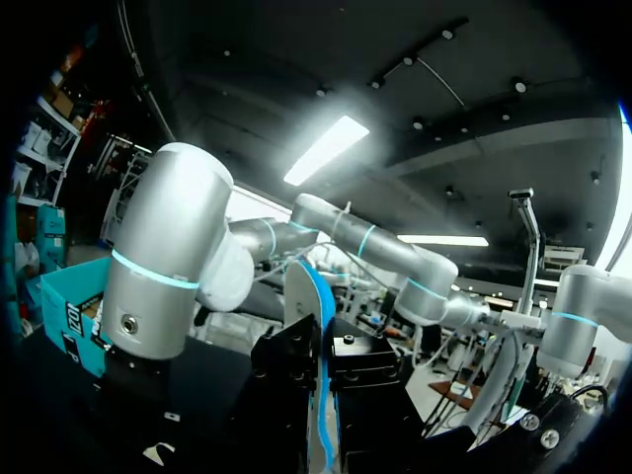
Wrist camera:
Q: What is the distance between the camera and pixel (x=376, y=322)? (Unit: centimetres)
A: Roughly 224.0 centimetres from the viewpoint.
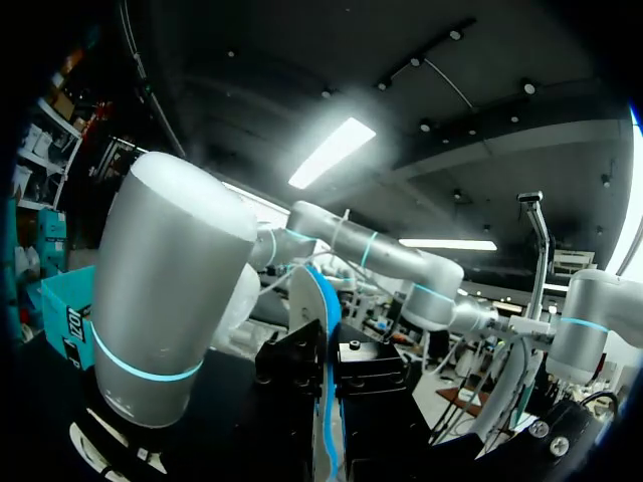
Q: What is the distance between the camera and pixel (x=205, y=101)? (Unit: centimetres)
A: Roughly 245.2 centimetres from the viewpoint.
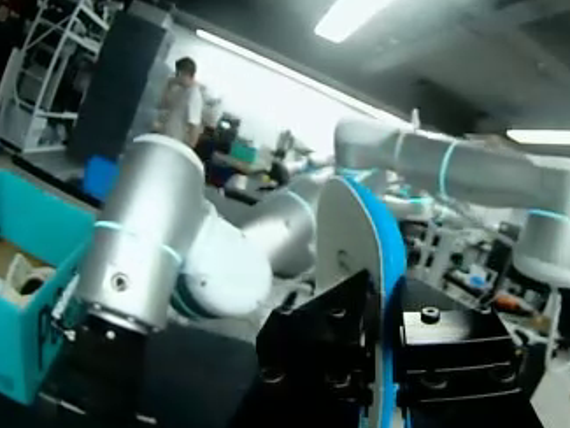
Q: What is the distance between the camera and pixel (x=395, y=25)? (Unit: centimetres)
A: Roughly 315.6 centimetres from the viewpoint.
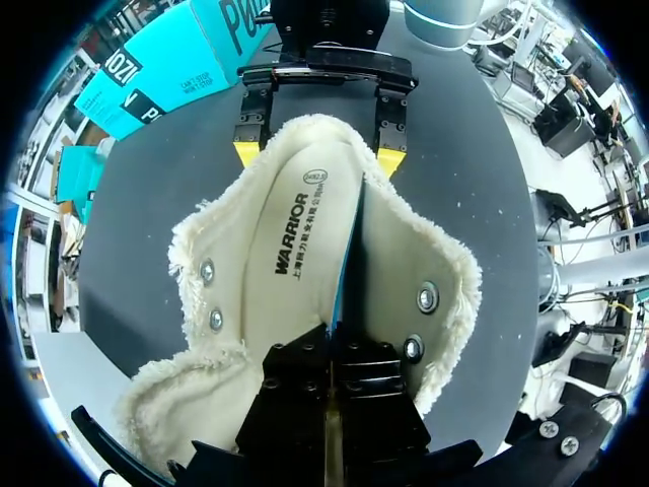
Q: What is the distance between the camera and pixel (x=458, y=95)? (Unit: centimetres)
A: Roughly 19.2 centimetres from the viewpoint.
